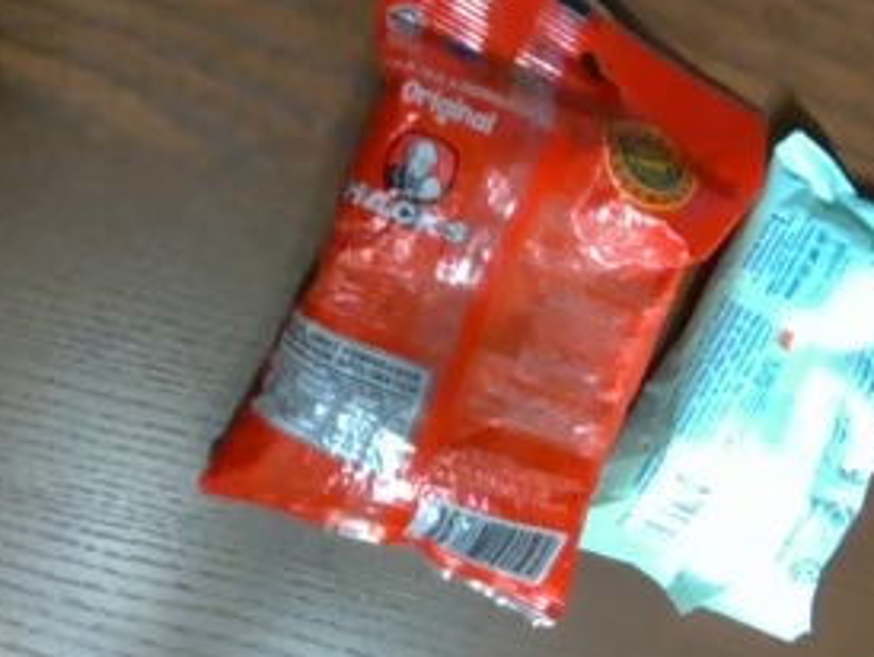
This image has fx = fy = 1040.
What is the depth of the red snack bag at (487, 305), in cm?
27.5
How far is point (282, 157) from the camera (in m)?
0.29
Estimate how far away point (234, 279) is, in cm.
29.2
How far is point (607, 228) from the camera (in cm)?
26.3
